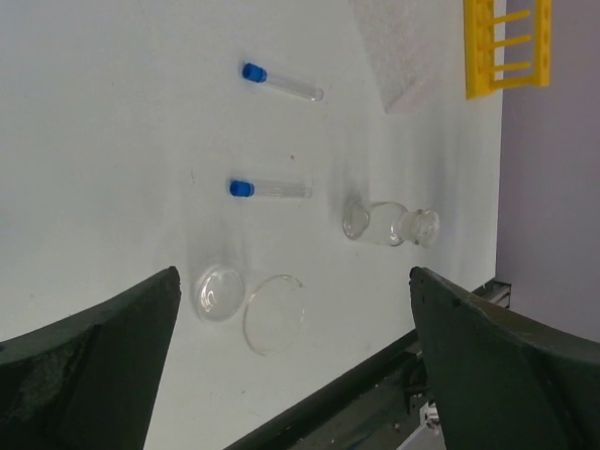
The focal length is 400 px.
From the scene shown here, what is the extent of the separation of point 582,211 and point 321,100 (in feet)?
1.951

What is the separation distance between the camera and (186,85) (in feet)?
0.944

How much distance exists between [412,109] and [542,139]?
385mm

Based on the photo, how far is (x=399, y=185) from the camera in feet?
1.631

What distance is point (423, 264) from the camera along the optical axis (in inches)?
22.11

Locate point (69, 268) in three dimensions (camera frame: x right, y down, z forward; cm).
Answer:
(-14.4, 2.7, 24.3)

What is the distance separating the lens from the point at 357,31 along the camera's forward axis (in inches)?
16.30

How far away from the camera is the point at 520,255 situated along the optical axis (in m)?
0.795

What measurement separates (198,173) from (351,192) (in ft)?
0.612

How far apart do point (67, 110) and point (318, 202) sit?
23.1cm

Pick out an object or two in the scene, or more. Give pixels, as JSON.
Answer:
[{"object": "beaker", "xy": [218, 294]}]

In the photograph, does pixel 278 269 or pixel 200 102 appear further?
pixel 278 269

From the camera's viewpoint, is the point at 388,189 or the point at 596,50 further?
the point at 596,50

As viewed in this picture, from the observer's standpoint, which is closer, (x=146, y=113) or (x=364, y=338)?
(x=146, y=113)

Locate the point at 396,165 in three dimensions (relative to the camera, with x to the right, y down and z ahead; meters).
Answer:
(0.119, -0.073, 0.489)

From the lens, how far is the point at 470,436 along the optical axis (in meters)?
0.096

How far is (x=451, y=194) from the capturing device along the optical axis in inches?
23.58

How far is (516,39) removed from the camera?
22.61 inches
